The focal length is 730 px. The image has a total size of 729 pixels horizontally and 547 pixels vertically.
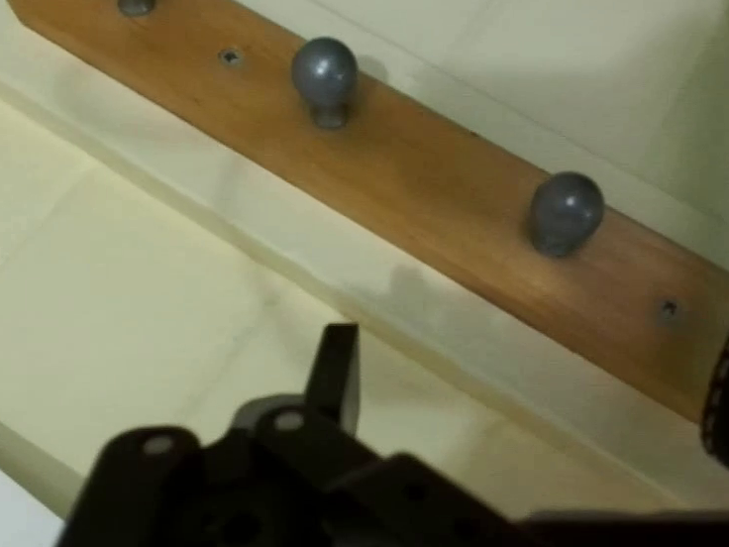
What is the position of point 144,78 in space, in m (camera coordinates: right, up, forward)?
(-0.074, 0.066, 0.251)

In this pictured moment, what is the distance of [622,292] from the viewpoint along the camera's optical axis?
210mm

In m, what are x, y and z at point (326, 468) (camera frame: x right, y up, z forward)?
(-0.005, -0.027, 0.103)

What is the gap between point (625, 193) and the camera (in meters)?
0.24

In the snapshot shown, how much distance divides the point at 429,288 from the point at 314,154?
0.188 feet

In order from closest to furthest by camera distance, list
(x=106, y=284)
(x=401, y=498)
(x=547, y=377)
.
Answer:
(x=401, y=498) < (x=547, y=377) < (x=106, y=284)

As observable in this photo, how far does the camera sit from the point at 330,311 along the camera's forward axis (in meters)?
0.25

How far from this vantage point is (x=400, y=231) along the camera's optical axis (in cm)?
22.7

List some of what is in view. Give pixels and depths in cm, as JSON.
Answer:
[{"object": "wooden board", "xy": [447, 212], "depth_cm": 22.4}]

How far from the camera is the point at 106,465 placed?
0.347ft

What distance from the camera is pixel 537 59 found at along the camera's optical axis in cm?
29.1

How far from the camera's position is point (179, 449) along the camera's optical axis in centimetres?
10.9

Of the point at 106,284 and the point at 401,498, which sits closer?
the point at 401,498

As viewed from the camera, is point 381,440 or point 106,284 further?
point 106,284

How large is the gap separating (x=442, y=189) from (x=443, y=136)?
19 millimetres

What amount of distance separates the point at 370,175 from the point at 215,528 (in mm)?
139

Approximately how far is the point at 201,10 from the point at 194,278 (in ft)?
0.31

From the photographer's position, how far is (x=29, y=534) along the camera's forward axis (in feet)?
0.70
